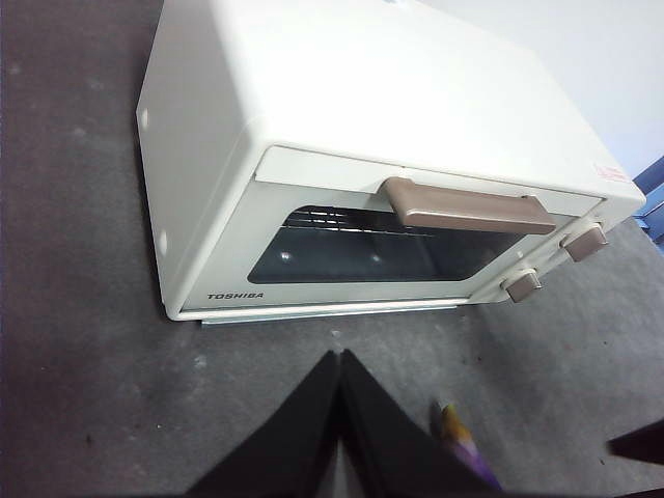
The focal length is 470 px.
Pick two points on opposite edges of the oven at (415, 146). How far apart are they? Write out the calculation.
Real size: about 39.0 cm
Edge pixels: (142, 166), (593, 134)
Size in pixels = sqrt((593 - 142)^2 + (166 - 134)^2) = 452 px
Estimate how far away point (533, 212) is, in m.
0.314
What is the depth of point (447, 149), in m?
0.280
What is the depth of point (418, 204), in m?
0.256
